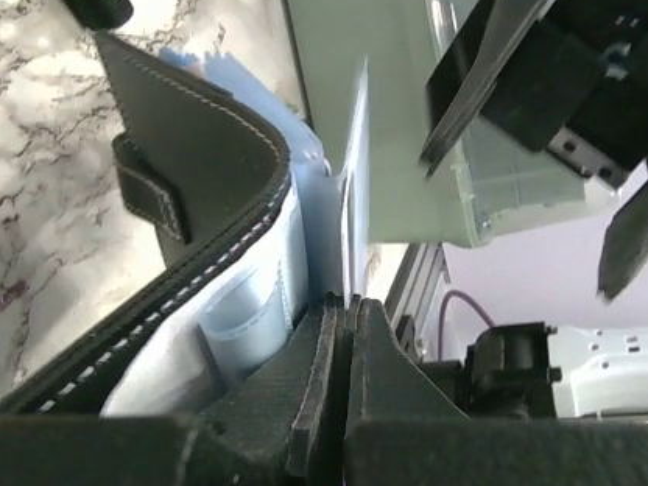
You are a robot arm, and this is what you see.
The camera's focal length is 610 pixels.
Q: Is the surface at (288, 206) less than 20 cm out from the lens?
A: yes
